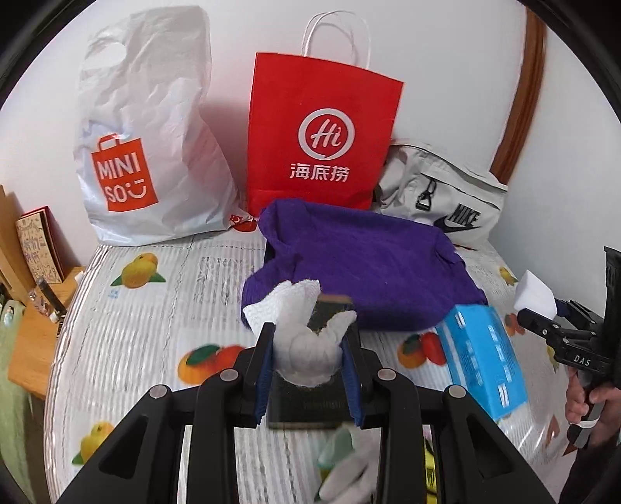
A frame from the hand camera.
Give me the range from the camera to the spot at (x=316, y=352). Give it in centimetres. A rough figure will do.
10 centimetres

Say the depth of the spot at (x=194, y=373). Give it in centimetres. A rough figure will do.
21 centimetres

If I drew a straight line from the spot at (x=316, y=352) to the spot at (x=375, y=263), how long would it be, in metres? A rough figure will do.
0.29 metres

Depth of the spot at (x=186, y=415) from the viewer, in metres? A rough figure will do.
0.06 metres

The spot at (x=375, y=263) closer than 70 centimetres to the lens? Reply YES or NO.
YES

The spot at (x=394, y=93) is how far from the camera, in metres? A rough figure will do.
0.27 metres

